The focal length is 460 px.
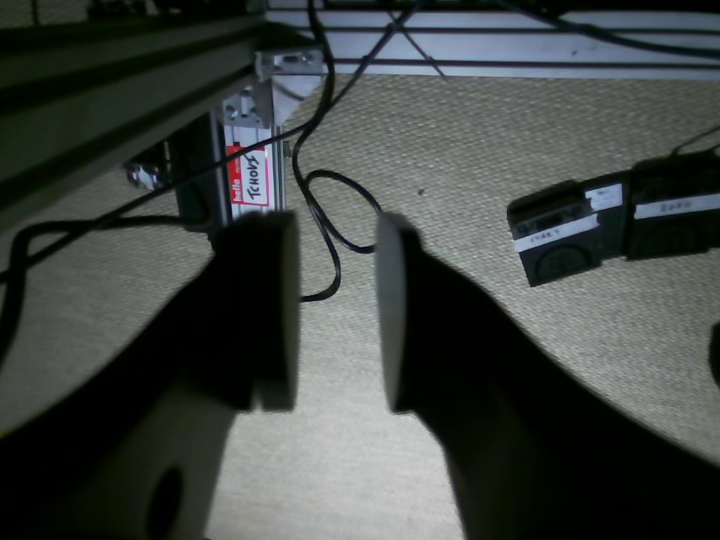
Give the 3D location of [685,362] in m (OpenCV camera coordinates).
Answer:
(0.508, 0.145, 0.743)

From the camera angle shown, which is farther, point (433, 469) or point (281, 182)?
point (433, 469)

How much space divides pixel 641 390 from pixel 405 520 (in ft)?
1.908

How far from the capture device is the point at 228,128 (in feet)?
1.742

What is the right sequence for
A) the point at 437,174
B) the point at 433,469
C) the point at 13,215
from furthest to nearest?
the point at 433,469 → the point at 437,174 → the point at 13,215

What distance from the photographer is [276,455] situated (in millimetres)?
969

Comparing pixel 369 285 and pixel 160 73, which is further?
pixel 369 285

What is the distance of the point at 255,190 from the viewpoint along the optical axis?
578mm

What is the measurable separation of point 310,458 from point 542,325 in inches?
21.61

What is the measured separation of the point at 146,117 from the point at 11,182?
11.1 cm

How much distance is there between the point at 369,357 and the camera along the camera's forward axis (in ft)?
2.671

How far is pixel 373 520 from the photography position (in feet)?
3.458

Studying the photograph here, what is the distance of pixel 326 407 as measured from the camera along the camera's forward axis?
88.8 cm

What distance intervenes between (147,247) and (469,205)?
1.738 ft

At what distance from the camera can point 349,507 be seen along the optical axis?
1.036m

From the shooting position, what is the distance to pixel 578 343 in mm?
740

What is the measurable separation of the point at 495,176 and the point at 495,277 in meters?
0.155

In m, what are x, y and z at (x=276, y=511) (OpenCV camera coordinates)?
(-0.198, 0.571, 1.071)

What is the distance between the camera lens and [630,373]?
76.0cm

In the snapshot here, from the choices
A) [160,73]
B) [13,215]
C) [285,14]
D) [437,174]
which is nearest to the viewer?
[13,215]

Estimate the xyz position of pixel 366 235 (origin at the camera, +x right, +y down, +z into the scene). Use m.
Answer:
(0.008, -0.051, 0.691)

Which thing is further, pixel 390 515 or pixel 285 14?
pixel 390 515

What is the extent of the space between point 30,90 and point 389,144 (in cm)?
47.3
